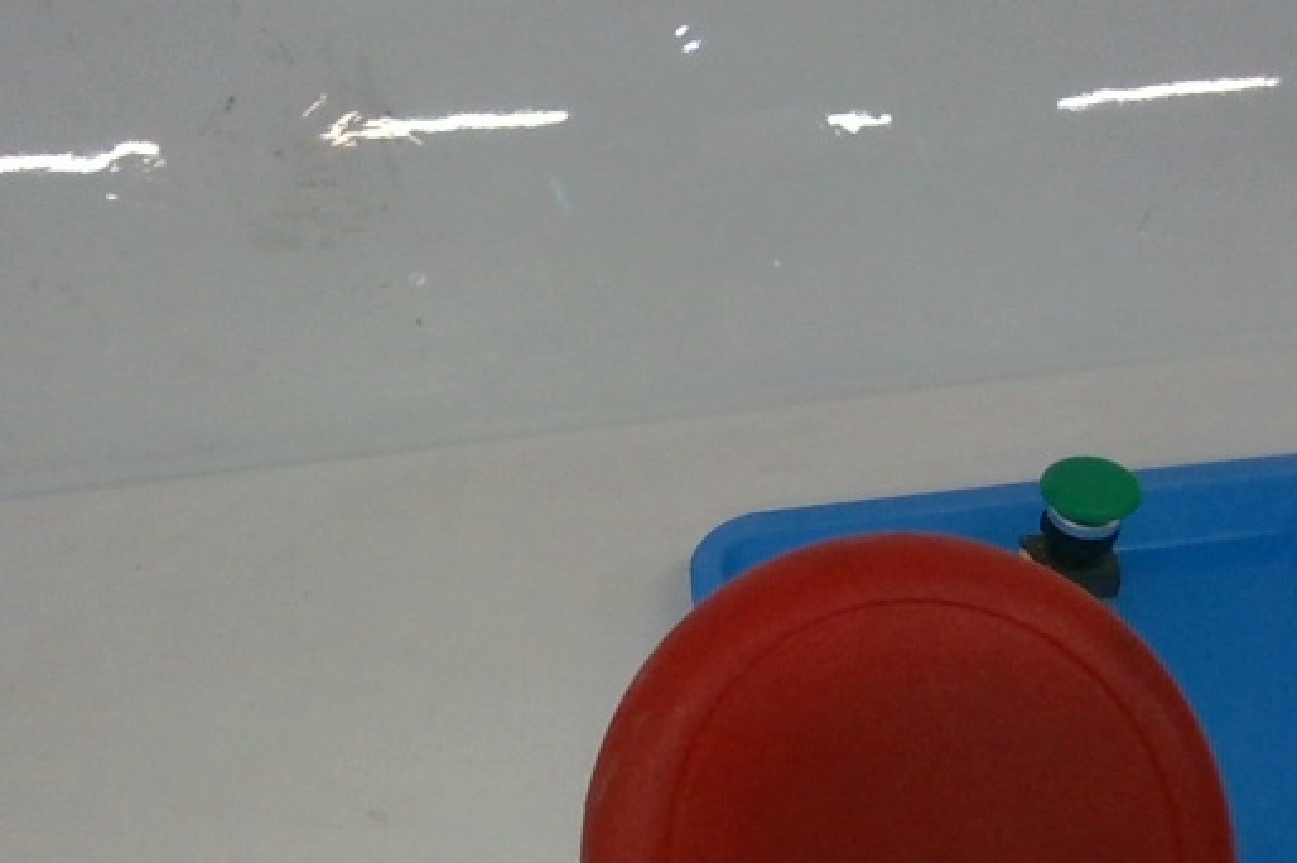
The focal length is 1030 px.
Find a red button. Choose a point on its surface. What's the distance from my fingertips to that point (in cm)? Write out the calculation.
Where the fingertips would meet: at (825, 808), depth ≈ 10.0 cm
Red button: at (914, 849), depth ≈ 6.3 cm
Forward = object depth - fingertip depth = 6.3 - 10.0 = -3.7 cm
Right of the fingertips ≈ 0.2 cm
Down from the fingertips ≈ -0.6 cm
Distance = sqrt(forward^2 + right^2 + down^2) = sqrt((-3.7)^2 + 0.2^2 + (-0.6)^2) = 3.8 cm
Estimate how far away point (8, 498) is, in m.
0.571
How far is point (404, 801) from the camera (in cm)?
40.0
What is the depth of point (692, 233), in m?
0.564
